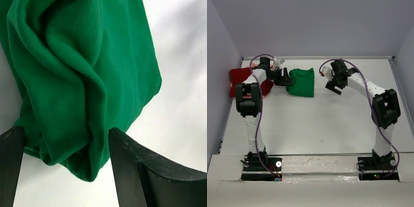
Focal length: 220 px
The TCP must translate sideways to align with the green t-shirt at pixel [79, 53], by 0.8 cm to the right.
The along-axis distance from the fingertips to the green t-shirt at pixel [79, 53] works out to 1.9 cm.
